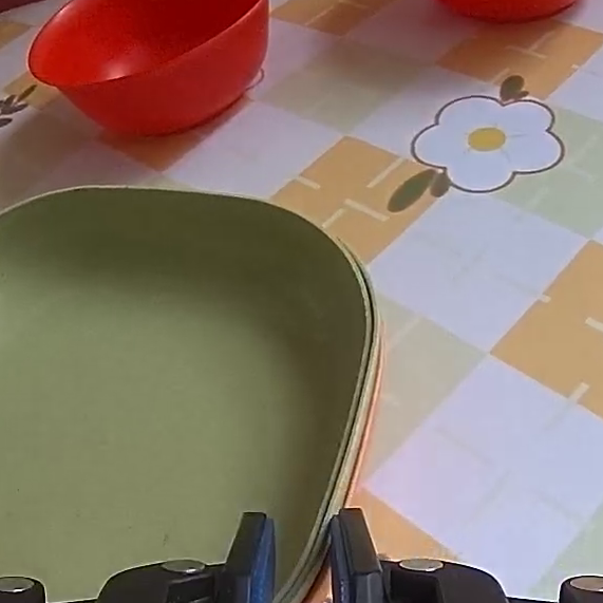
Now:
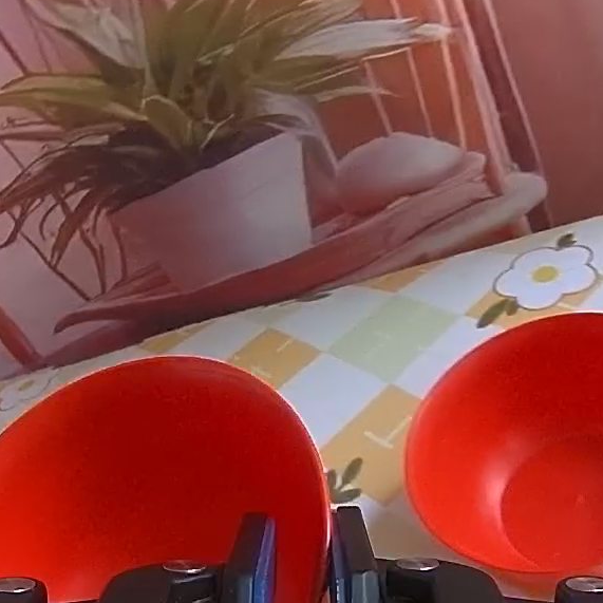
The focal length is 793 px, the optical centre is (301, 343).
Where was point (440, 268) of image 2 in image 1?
out of view
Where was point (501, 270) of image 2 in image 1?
out of view
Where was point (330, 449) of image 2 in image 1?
[17, 84]
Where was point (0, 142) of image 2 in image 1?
out of view
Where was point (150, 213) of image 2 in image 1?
out of view
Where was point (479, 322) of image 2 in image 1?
out of view
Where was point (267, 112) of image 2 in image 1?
out of view
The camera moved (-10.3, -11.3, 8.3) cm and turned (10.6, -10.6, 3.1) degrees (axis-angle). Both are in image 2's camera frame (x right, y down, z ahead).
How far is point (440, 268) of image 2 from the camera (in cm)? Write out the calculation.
In image 1: out of view, so can't triangulate
Depth by eye ≈ 46.5 cm
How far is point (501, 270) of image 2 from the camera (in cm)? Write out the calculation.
In image 1: out of view, so can't triangulate
Depth by eye ≈ 43.2 cm
